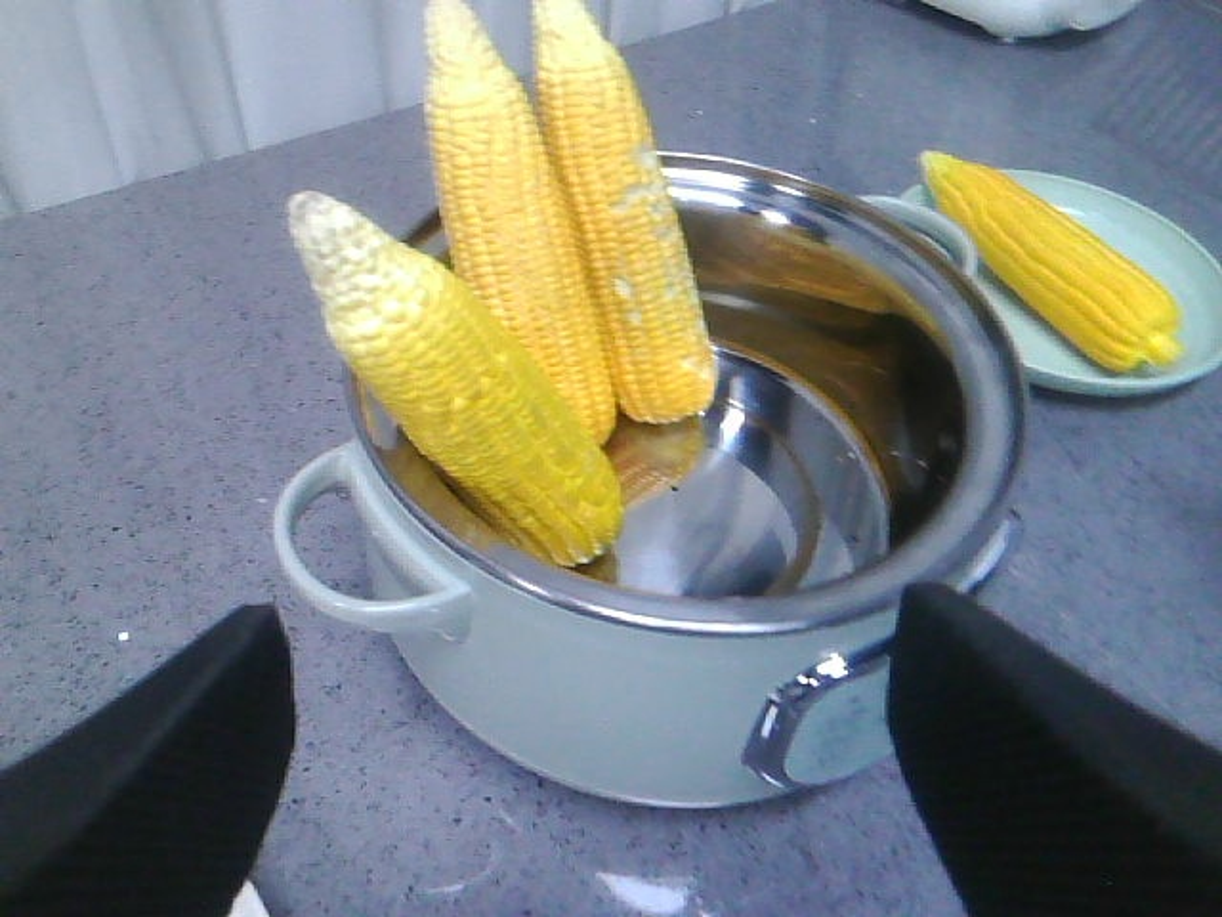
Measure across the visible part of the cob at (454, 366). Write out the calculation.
Physical span ~ 4.2 cm
Opposite edges: (395, 418), (502, 326)
Span in pixels = sqrt((502 - 395)**2 + (418 - 326)**2) = 141 px
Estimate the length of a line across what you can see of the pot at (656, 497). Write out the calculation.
Physical span ~ 26.0 cm
Opposite edges: (508, 757), (832, 192)
Span in pixels = sqrt((832 - 508)**2 + (757 - 192)**2) = 651 px
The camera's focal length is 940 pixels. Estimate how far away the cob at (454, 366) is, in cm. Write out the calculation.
Distance from the camera = focal length * physical span / span in pixels = 940 * 4.2 / 141 = 28.0 cm
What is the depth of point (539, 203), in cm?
34.9
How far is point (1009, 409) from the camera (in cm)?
32.4
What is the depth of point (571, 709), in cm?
29.5
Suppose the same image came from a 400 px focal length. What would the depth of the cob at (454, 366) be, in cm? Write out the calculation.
Distance from the camera = focal length * physical span / span in pixels = 400 * 4.2 / 141 = 11.9 cm
